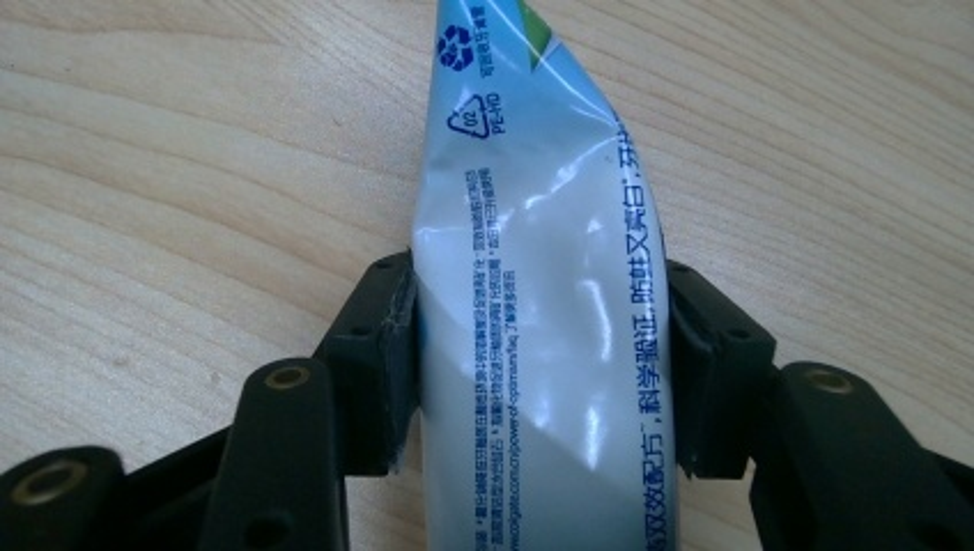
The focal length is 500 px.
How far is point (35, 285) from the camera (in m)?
0.106
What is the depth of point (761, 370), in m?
0.067
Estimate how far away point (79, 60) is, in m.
0.114
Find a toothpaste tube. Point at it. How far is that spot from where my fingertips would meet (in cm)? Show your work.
Where the fingertips would meet: at (525, 304), depth ≈ 11.2 cm
Toothpaste tube: at (550, 471), depth ≈ 7.5 cm
Forward = object depth - fingertip depth = 7.5 - 11.2 = -3.7 cm
Right of the fingertips ≈ 0.1 cm
Down from the fingertips ≈ 2.3 cm
Total distance = √(forward² + right² + down²) = √((-3.7)² + 0.1² + 2.3²) = 4.4 cm
